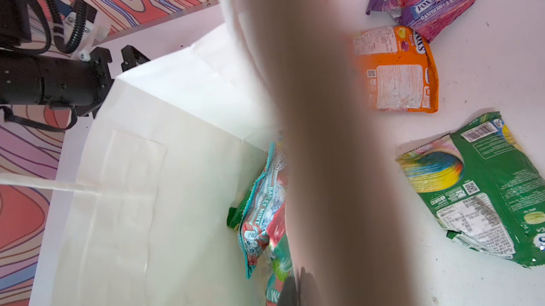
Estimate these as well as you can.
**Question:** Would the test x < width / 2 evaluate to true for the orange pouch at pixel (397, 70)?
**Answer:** No

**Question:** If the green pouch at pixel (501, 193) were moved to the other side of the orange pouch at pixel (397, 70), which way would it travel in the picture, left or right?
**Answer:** Left

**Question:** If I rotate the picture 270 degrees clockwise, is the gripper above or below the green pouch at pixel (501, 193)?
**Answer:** Below

